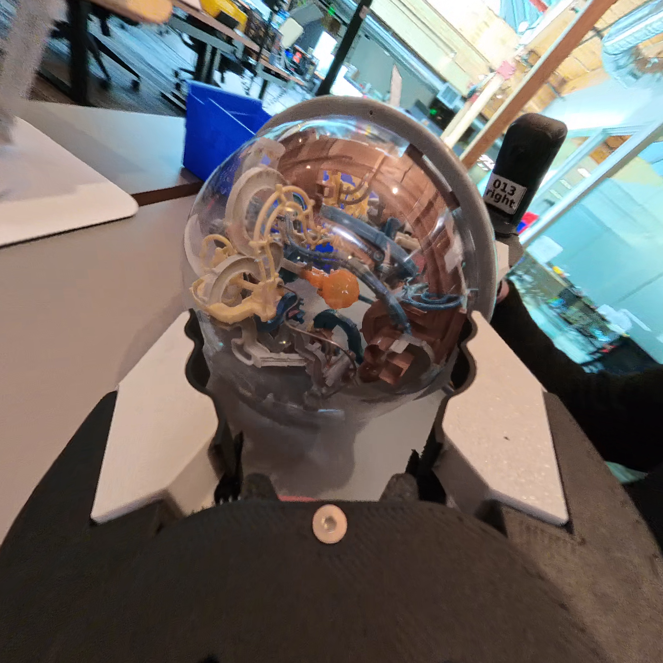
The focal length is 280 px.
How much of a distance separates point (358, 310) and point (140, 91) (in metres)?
3.29

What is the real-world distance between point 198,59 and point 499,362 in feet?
10.92

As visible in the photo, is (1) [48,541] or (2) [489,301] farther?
(2) [489,301]

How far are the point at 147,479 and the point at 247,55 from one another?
3.31 m

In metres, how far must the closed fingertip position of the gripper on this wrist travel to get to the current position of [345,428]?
0.16

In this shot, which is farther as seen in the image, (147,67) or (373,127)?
(147,67)

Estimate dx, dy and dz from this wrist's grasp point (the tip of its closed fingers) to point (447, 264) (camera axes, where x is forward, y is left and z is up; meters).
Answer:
(-0.020, -0.055, 0.016)

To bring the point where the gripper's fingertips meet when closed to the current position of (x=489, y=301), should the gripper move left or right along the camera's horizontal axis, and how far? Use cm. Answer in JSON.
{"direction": "right", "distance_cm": 7.9}

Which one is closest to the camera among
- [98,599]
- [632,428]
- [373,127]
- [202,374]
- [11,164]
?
[98,599]

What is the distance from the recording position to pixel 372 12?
482.6 cm

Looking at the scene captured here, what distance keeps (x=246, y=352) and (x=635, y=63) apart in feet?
17.00

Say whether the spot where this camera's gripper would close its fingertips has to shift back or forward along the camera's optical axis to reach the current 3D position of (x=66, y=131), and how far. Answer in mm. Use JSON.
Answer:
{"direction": "forward", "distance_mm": 169}

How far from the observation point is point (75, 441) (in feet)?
0.22

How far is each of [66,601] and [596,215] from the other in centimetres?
486.0

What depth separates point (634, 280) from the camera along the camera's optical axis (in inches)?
113.99

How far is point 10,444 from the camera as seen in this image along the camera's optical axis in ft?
0.47

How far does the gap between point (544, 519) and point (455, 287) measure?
10.1cm

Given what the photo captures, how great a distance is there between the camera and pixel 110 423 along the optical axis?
0.07 meters

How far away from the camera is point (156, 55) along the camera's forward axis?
9.903 ft

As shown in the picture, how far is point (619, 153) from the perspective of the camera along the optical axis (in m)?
3.07

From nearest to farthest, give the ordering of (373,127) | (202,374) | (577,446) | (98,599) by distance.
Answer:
(98,599), (577,446), (202,374), (373,127)

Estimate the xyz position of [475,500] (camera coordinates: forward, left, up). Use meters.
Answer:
(0.060, -0.031, -0.037)

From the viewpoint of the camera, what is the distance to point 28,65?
219 millimetres

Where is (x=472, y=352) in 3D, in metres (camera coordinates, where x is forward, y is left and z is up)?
(0.096, -0.049, -0.007)

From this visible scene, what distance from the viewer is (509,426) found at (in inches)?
2.79

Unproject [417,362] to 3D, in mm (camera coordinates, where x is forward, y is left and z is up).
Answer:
(140, -43, -15)
